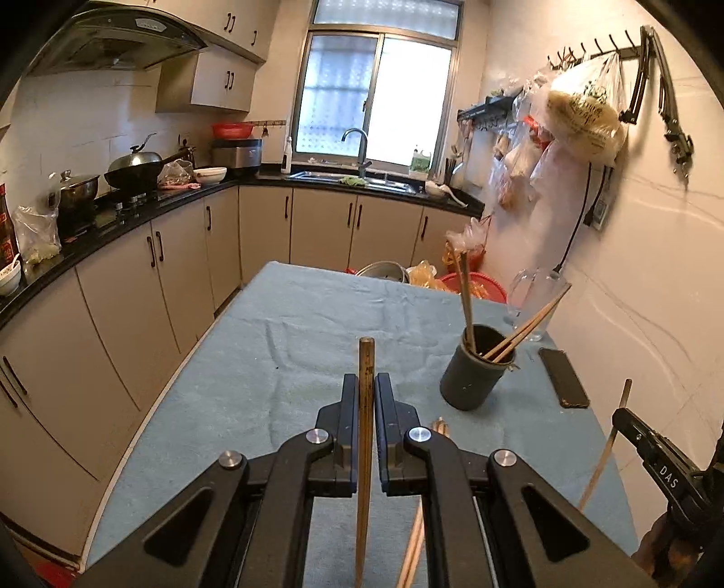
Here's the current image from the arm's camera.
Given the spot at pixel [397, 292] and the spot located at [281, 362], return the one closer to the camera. The spot located at [281, 362].
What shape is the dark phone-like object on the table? It is a flat rectangle.
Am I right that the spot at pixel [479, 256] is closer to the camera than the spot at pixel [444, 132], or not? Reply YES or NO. YES.
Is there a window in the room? Yes, there is a window above the sink.
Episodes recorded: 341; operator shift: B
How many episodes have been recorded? 341 episodes have been recorded.
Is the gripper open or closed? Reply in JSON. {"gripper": "closed"}
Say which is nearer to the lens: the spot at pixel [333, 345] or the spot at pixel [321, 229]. The spot at pixel [333, 345].
